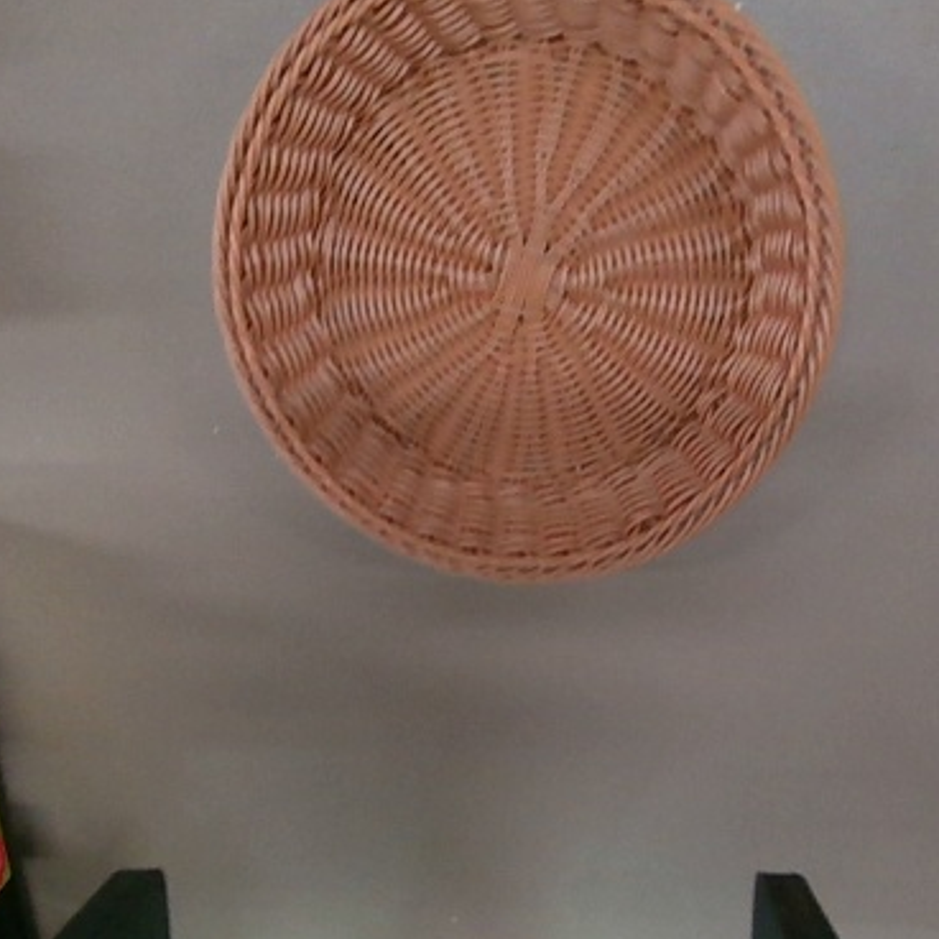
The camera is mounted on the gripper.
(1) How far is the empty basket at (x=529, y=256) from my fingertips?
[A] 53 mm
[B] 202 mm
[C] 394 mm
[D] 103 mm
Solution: [C] 394 mm
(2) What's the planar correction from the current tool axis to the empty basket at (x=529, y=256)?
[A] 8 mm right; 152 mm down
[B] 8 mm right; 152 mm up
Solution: [B] 8 mm right; 152 mm up
